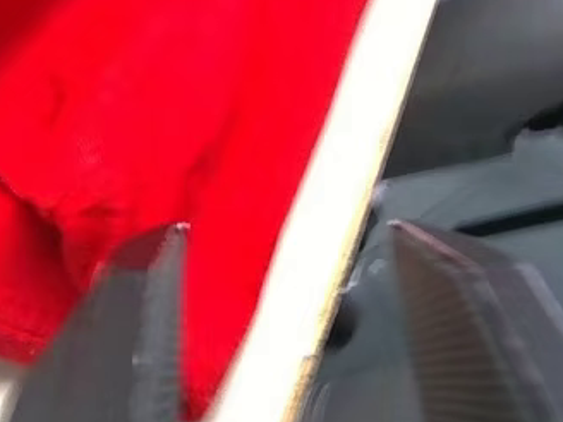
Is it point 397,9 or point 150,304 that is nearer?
point 150,304

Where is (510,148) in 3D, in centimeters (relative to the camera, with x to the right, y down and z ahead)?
(12.9, -3.6, 39.8)

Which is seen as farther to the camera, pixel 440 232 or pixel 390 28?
pixel 390 28

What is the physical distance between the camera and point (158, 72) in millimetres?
124

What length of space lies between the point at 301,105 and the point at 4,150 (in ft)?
0.194

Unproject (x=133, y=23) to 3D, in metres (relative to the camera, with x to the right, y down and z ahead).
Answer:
(-0.029, -0.037, 0.129)

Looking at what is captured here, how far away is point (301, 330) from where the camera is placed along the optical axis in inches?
4.45

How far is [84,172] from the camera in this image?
107mm

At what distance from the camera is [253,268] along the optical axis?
4.58 inches

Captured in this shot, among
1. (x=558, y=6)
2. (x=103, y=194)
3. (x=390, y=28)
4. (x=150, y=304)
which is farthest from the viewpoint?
(x=558, y=6)

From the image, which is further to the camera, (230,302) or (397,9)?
(397,9)

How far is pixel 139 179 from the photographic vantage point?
110 millimetres

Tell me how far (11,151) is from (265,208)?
45 mm

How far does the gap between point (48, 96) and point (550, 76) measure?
0.303 meters

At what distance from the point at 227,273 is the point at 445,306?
0.044m

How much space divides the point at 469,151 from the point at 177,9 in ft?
1.007

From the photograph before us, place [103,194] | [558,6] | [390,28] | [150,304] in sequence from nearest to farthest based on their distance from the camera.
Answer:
[150,304], [103,194], [390,28], [558,6]

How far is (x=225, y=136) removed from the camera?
127 millimetres

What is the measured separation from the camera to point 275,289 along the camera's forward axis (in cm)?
11.6

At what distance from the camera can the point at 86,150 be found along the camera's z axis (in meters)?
0.109

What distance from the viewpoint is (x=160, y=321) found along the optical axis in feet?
0.235

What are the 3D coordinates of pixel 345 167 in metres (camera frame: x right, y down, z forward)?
(0.012, -0.008, 0.131)

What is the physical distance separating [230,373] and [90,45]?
0.065 meters
